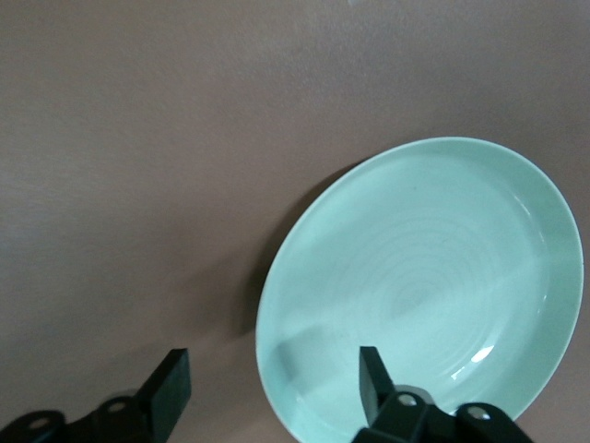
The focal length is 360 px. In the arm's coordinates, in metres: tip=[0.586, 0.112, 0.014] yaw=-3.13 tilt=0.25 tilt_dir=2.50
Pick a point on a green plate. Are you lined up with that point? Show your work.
Green plate: at (437, 257)
Spot straight below the gripper: (271, 345)
Error right in the picture: about 0.093 m
Error up in the picture: about 0.035 m
Picture right, in the arm's axes = (cos(yaw), sin(yaw)) = (cos(-3.13), sin(-3.13)) = (-1.000, -0.012)
Picture up, in the arm's axes = (-sin(yaw), cos(yaw)) = (0.012, -1.000)
Move = error right * picture right + error up * picture up = 0.093 * (-1.000, -0.012) + 0.035 * (0.012, -1.000) = (-0.093, -0.036) m
Target = tip + move = (0.586, 0.112) + (-0.093, -0.036) = (0.493, 0.076) m
Distance to move = sqrt((-0.093)^2 + (-0.036)^2) = 0.100 m
Lined up (within 0.02 m)? 0.100 >= 0.02, so no
